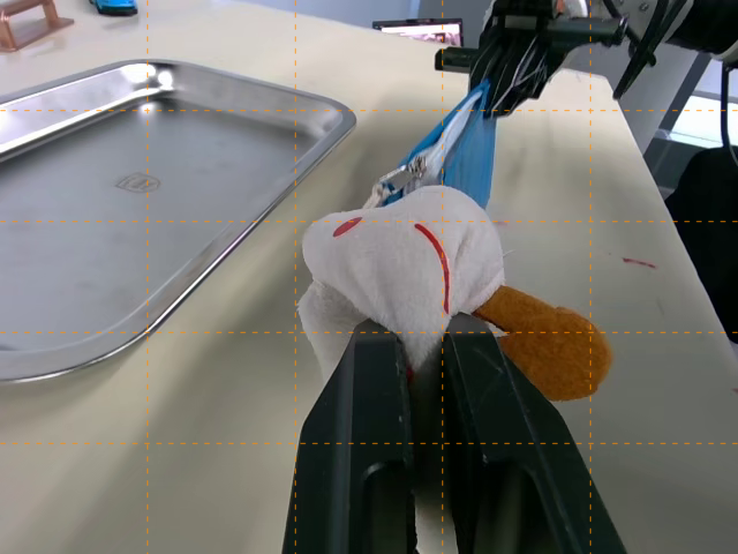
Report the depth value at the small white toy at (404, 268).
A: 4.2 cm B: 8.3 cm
B: 8.3 cm
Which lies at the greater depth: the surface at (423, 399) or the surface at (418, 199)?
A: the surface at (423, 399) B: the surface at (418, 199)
B: the surface at (418, 199)
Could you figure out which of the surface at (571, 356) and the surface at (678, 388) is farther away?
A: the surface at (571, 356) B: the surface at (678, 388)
B: the surface at (678, 388)
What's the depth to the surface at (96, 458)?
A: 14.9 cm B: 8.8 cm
A: 14.9 cm
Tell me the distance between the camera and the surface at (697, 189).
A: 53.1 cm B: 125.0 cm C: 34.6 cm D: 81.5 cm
D: 81.5 cm
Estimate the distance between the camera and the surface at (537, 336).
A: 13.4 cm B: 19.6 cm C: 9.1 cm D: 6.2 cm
C: 9.1 cm
